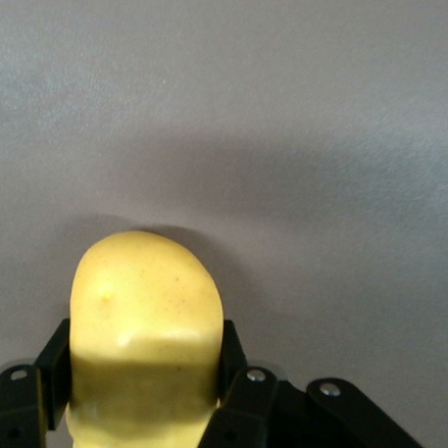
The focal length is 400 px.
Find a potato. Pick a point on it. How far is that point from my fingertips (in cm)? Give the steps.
Where the fingertips would meet: pixel (147, 356), depth ≈ 16.4 cm
Potato: pixel (145, 302), depth ≈ 12.9 cm
Forward = object depth − fingertip depth = 12.9 − 16.4 = -3.5 cm
Right of the fingertips ≈ 0.1 cm
Down from the fingertips ≈ -3.1 cm
Total distance = √(forward² + right² + down²) = √((-3.5)² + 0.1² + (-3.1)²) = 4.7 cm
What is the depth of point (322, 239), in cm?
14.9
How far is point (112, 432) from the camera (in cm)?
12.8
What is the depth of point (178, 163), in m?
0.148
